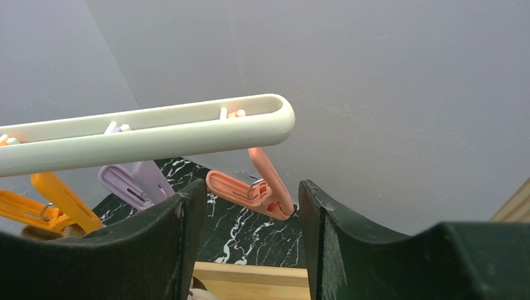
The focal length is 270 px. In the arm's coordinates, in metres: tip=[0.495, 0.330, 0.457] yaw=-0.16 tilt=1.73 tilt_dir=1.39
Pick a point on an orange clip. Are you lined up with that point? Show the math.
Orange clip: at (264, 196)
Going straight down, the gripper lands at: (251, 184)
Offset right in the image ~ 0.006 m
Offset up in the image ~ 0.000 m
Image right, in the arm's axes = (cos(yaw), sin(yaw)) = (cos(-0.16), sin(-0.16)) = (0.987, -0.159)
Image up, in the arm's axes = (-sin(yaw), cos(yaw)) = (0.159, 0.987)
Move = offset right * image right + offset up * image up = 0.006 * (0.987, -0.159) + 0.000 * (0.159, 0.987) = (0.006, -0.001) m
Goal = tip + move = (0.495, 0.330) + (0.006, -0.001) = (0.501, 0.329) m
Distance to move = sqrt(0.006**2 + (-0.001)**2) = 0.006 m
Lined up (within 0.02 m)? 0.006 < 0.02, so yes
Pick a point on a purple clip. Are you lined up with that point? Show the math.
Purple clip: at (149, 178)
Going straight down, the gripper lands at: (251, 184)
Offset right in the image ~ -0.052 m
Offset up in the image ~ -0.001 m
Image right, in the arm's axes = (cos(yaw), sin(yaw)) = (cos(-0.16), sin(-0.16)) = (0.987, -0.159)
Image up, in the arm's axes = (-sin(yaw), cos(yaw)) = (0.159, 0.987)
Move = offset right * image right + offset up * image up = -0.052 * (0.987, -0.159) + (-0.001) * (0.159, 0.987) = (-0.051, 0.007) m
Goal = tip + move = (0.495, 0.330) + (-0.051, 0.007) = (0.444, 0.337) m
Distance to move = sqrt((-0.051)**2 + 0.007**2) = 0.051 m
Lined up (within 0.02 m)? 0.051 >= 0.02, so no
